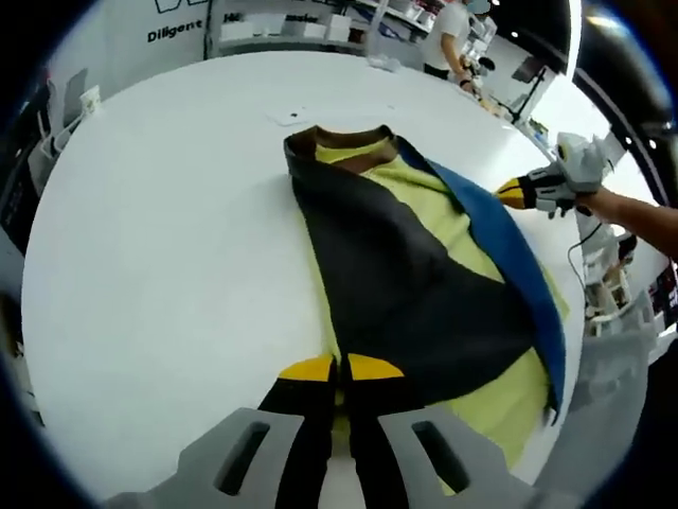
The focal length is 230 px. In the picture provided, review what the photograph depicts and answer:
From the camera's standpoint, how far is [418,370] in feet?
0.40

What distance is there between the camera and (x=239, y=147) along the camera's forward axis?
0.21 m

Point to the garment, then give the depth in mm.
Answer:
(424,286), 152 mm

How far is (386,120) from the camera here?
1.097 ft

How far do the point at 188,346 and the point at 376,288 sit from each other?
130 millimetres

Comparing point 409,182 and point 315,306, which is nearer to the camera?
point 315,306

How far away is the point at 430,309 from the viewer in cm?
14.6

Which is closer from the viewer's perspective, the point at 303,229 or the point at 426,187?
the point at 303,229

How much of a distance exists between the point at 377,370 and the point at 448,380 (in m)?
0.08

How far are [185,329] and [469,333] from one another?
0.664 feet

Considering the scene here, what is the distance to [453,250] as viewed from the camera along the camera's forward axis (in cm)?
20.1

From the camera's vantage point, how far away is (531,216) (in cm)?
32.6

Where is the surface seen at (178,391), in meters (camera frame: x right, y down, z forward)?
(-0.104, 0.087, 0.093)

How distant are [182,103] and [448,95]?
0.98m

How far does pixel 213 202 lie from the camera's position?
16.9 cm

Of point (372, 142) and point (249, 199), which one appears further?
point (372, 142)

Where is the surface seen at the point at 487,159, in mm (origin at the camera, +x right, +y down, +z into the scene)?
(324, -211, 397)

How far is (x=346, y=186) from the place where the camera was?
0.497 feet
